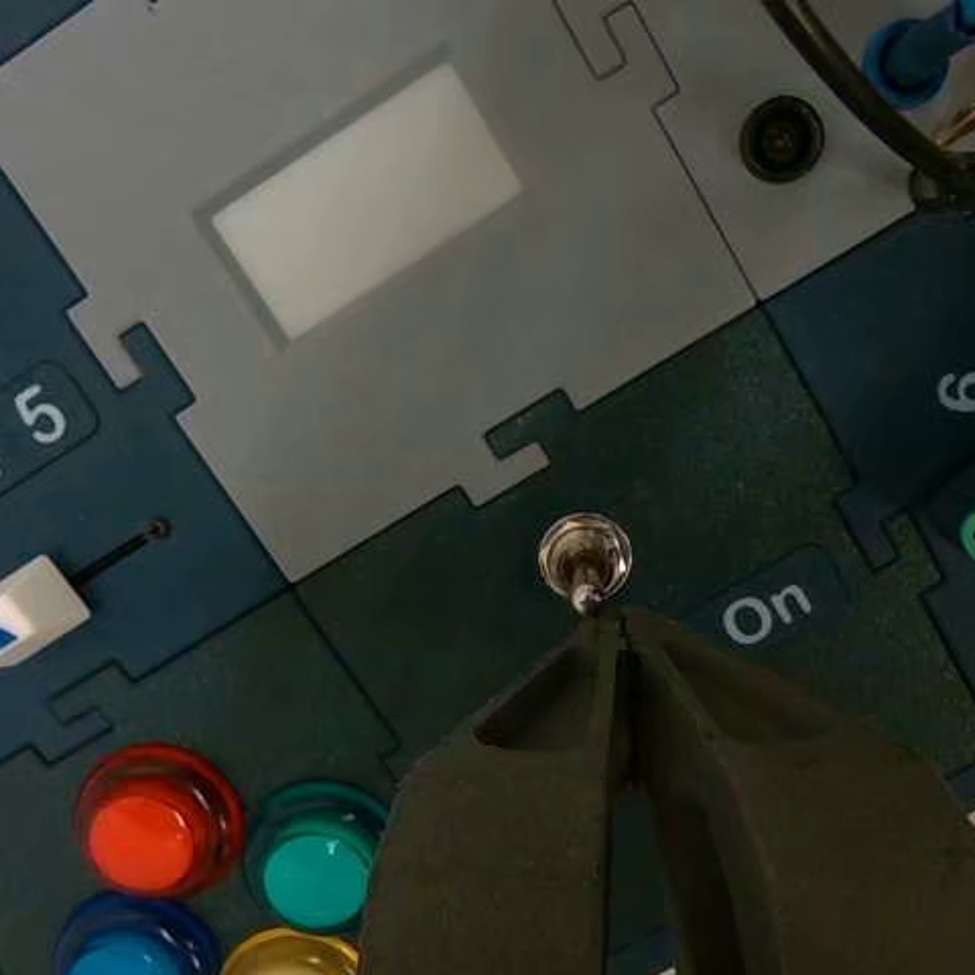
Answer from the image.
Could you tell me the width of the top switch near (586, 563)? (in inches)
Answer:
Just about 0.7 in.
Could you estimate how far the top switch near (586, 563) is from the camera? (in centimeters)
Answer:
Around 16.1 cm.
